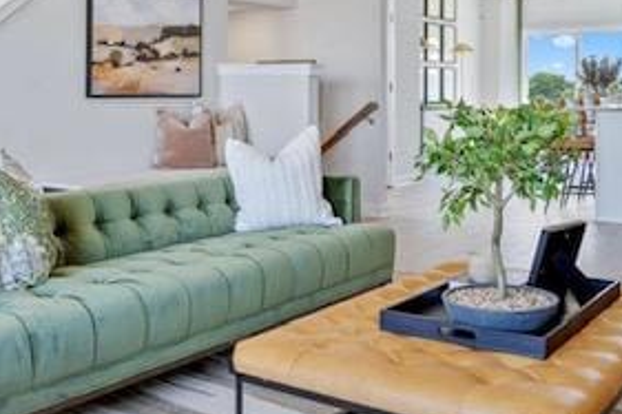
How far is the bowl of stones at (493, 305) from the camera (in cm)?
190.9
